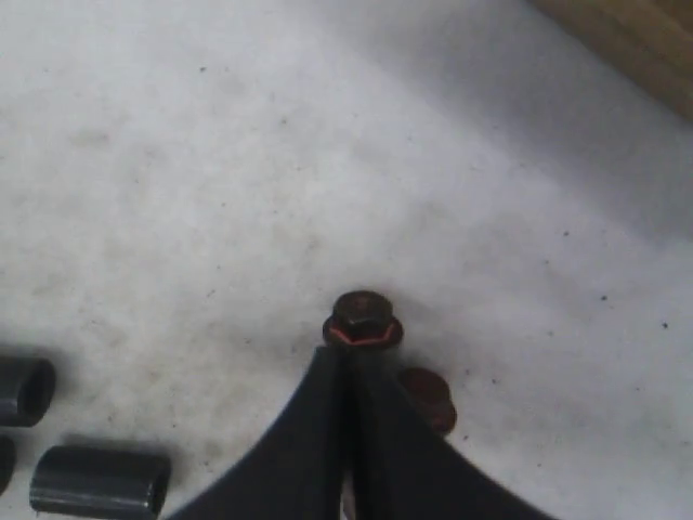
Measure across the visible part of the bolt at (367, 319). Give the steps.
Physical size ≈ 1.9 cm
Endpoints: (331, 315), (400, 324)
Apparent size = √((400 - 331)² + (324 - 315)²) = 70 px
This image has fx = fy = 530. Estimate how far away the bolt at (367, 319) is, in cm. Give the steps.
Depth = focal length · physical size / apparent size = 530 · 1.9 / 70 = 14.4 cm
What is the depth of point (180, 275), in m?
0.144
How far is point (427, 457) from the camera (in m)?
0.074
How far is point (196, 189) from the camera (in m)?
0.136
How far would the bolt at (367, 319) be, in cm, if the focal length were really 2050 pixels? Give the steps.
Depth = focal length · physical size / apparent size = 2050 · 1.9 / 70 = 55.6 cm
